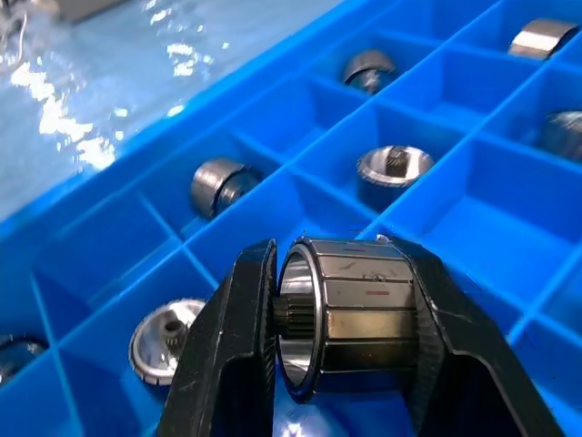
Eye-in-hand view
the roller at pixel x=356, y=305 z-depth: 0.07 m
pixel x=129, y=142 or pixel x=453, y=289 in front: Pixel x=453, y=289
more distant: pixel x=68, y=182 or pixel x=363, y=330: Pixel x=68, y=182
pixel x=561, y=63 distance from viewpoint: 0.16 m
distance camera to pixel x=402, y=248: 0.08 m
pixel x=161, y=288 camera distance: 0.13 m
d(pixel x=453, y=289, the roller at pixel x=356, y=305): 0.02 m
